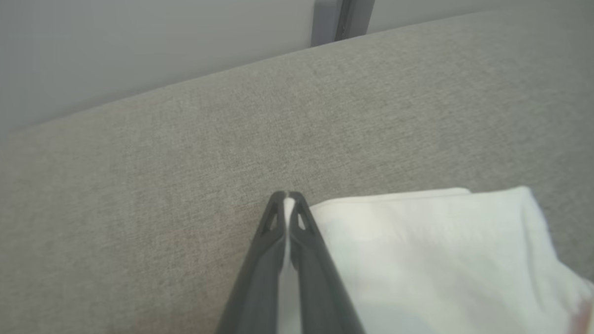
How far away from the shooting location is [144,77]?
331 millimetres

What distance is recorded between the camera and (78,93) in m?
0.310

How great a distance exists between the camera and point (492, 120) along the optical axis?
0.448 ft

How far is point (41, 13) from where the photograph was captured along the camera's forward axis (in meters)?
0.226

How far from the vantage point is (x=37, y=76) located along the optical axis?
0.267m

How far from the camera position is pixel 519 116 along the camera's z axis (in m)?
0.139

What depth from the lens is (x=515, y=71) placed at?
160mm

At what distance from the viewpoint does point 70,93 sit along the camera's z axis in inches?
12.01

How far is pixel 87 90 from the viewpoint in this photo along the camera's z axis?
0.313 m
